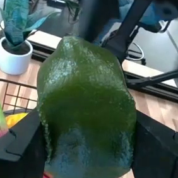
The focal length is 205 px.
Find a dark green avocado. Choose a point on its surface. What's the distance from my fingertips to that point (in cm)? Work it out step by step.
Where the fingertips would meet: pixel (89, 116), depth ≈ 11.0 cm
Dark green avocado: pixel (84, 113), depth ≈ 8.3 cm
Forward = object depth - fingertip depth = 8.3 - 11.0 = -2.7 cm
Right of the fingertips ≈ -0.4 cm
Down from the fingertips ≈ -0.6 cm
Total distance = √(forward² + right² + down²) = √((-2.7)² + (-0.4)² + (-0.6)²) = 2.8 cm
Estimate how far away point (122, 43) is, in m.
0.623
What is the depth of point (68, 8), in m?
2.640
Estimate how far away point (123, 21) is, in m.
0.595
